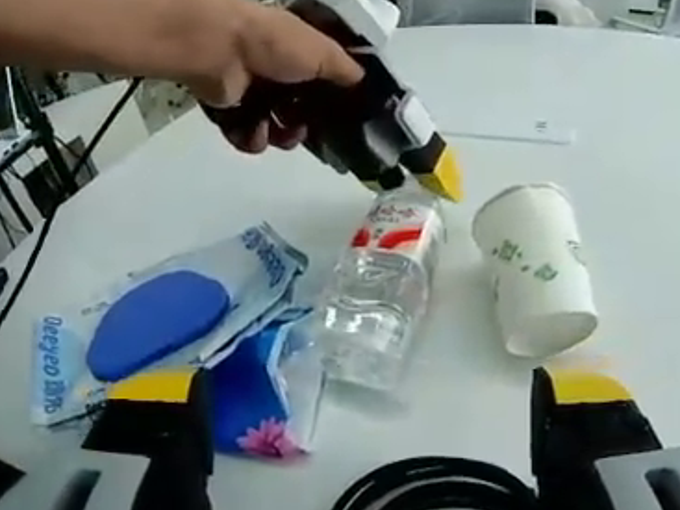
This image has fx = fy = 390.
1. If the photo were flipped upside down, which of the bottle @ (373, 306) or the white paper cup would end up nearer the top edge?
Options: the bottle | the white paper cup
the bottle
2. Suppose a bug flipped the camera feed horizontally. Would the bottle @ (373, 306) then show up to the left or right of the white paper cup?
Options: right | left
right
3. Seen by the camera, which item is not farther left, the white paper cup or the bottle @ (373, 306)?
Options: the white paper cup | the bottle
the white paper cup
